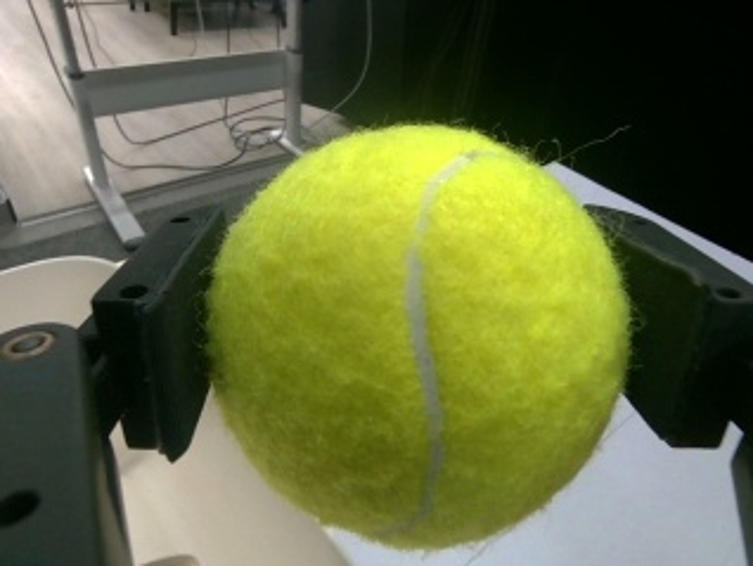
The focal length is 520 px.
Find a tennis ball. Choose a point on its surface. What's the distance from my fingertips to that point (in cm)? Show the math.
Where the fingertips would meet: at (391, 262), depth ≈ 10.8 cm
Tennis ball: at (415, 299), depth ≈ 6.8 cm
Ahead = object depth − fingertip depth = 6.8 − 10.8 = -4.0 cm
Right of the fingertips ≈ 0.1 cm
Down from the fingertips ≈ 0.7 cm
Total distance = √(ahead² + right² + down²) = √((-4.0)² + 0.1² + 0.7²) = 4.1 cm
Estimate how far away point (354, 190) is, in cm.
7.3
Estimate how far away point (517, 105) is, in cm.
158.8
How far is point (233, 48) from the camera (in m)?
3.226
